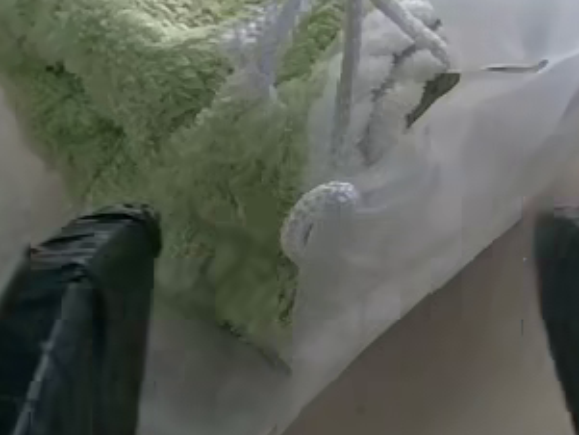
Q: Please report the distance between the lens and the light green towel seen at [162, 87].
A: roughly 14.5 cm
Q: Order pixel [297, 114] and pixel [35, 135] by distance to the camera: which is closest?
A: pixel [297, 114]
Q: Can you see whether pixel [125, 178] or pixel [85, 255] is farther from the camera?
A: pixel [125, 178]
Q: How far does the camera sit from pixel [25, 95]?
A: roughly 16.7 cm
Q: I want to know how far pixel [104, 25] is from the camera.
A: roughly 14.9 cm
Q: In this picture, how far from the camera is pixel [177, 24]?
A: roughly 15.1 cm
